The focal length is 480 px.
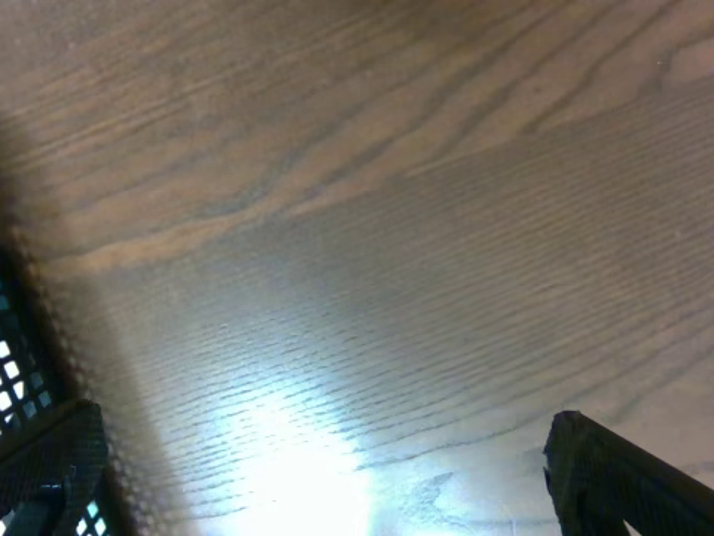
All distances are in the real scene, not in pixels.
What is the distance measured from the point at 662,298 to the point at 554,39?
15.8 cm

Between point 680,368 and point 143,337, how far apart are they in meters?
0.320

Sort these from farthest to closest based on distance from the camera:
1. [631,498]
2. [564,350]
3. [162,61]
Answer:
[564,350] → [162,61] → [631,498]

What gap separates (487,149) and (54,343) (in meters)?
0.284

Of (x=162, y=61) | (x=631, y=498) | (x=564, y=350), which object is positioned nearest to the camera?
(x=631, y=498)

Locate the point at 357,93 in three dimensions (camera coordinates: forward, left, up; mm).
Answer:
(268, 0, 97)

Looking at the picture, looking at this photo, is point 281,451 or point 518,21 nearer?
point 518,21

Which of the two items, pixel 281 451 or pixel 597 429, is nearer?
pixel 597 429

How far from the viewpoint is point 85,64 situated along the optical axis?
26.3 centimetres

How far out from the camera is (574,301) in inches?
11.32

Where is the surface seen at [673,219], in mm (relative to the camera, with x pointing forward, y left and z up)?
(281, -176, 27)

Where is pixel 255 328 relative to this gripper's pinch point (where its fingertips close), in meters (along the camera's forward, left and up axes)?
(0.193, 0.054, -0.002)

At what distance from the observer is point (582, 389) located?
0.970 ft

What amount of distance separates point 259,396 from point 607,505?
23.9cm

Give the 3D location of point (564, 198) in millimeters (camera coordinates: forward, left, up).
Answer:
(279, -116, 39)

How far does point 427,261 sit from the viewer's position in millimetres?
283

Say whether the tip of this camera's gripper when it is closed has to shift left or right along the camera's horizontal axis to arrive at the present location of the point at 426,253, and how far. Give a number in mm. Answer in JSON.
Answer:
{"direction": "right", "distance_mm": 47}

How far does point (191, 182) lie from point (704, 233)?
0.957 feet

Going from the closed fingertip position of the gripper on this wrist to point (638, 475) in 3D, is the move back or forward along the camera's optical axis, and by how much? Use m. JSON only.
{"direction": "back", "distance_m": 0.022}

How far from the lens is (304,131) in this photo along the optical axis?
0.271 m

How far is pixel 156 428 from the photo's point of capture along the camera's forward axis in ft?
0.973

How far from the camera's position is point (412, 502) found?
30.6cm

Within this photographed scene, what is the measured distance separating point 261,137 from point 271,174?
0.022 metres

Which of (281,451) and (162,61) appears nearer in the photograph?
(162,61)

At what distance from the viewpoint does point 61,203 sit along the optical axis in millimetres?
275

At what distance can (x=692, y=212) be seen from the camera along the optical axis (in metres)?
0.281

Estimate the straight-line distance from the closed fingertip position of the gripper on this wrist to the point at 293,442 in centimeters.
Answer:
22.0
